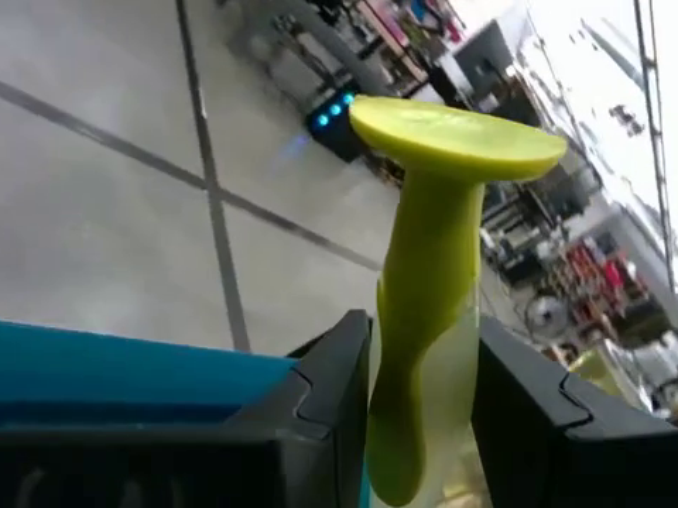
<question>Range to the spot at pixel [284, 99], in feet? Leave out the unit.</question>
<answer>11.8</answer>
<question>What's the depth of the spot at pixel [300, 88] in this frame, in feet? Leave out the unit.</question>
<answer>12.9</answer>
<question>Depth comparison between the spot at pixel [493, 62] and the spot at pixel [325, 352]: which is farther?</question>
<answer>spot at pixel [493, 62]</answer>
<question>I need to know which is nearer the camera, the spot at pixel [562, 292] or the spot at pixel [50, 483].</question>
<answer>spot at pixel [50, 483]</answer>
